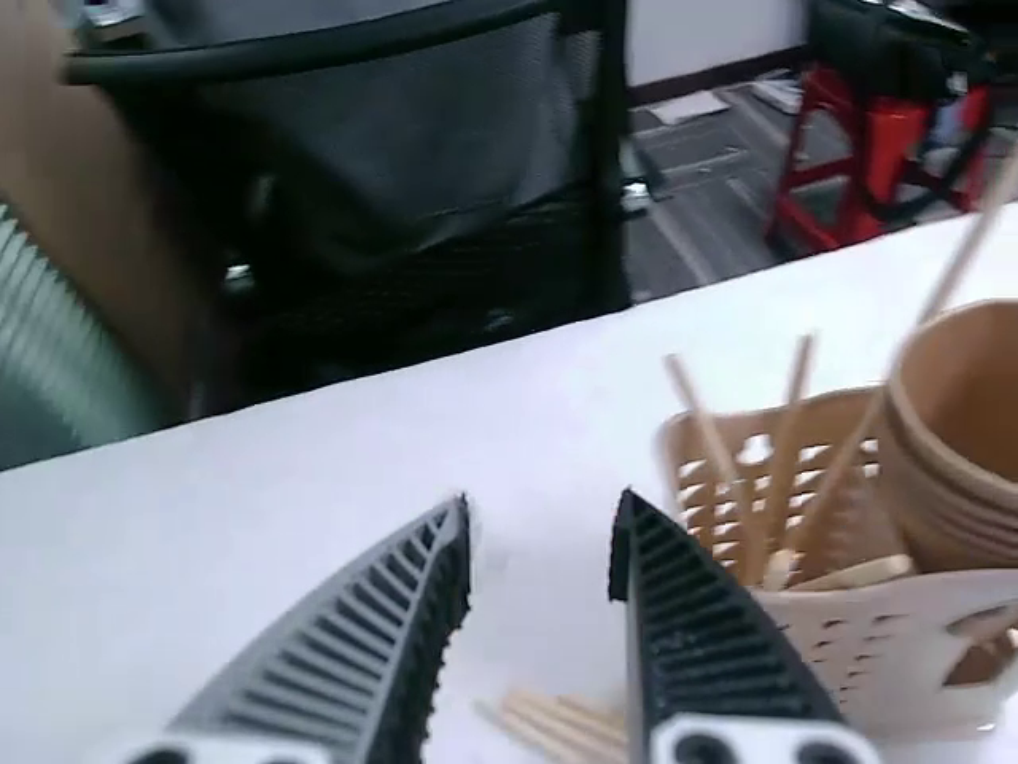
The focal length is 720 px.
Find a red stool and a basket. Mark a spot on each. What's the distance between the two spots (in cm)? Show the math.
Red stool: pixel (899, 123), depth ≈ 131.1 cm
Basket: pixel (913, 653), depth ≈ 25.2 cm
Offset across the image ≈ 80.1 cm
Depth offset = 131.1 - 25.2 = 105.9 cm
Straight-line distance = √(offset across the image² + depth offset²) = √(80.1² + 105.9²) = 132.8 cm
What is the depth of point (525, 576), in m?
0.405
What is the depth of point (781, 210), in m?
1.599
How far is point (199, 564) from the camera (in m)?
0.454
